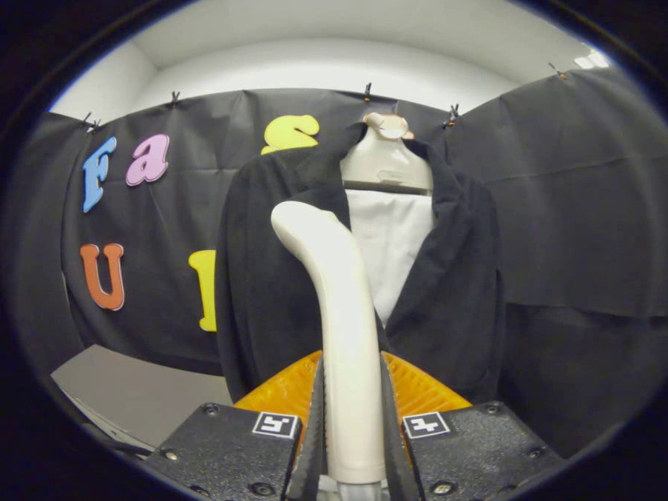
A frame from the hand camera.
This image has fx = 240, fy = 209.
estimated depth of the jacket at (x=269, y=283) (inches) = 10
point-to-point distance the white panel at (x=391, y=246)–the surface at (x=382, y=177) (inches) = 4
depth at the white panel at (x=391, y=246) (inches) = 11
